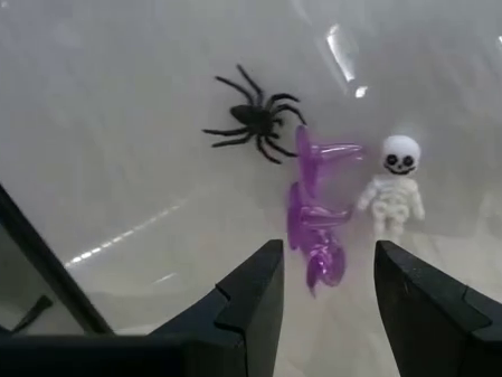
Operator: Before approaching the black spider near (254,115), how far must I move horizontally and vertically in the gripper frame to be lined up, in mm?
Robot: left 27 millimetres, up 40 millimetres
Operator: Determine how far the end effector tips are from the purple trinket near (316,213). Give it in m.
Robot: 0.023 metres
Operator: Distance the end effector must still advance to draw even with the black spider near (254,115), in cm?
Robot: 2.7 centimetres
